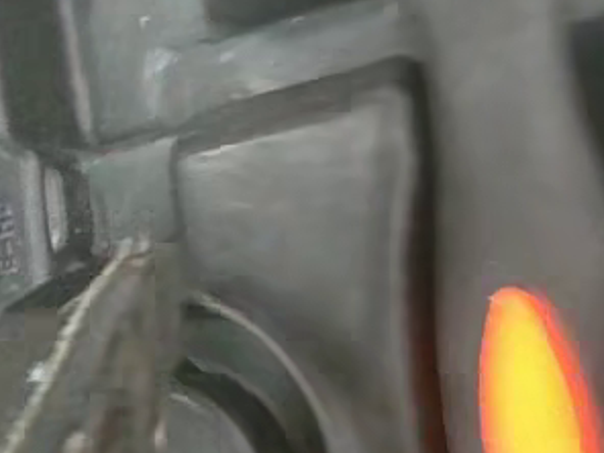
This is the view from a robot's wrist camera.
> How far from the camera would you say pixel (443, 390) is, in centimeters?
9.9 centimeters from the camera.
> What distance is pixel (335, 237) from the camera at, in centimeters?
Looks like 10.7 centimeters.
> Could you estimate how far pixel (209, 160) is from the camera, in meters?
It's roughly 0.114 meters from the lens.
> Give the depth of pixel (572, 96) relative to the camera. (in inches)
Roughly 3.8 inches from the viewpoint.
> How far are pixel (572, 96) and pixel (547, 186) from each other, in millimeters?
Roughly 12 millimeters in a straight line.
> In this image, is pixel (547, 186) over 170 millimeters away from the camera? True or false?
false
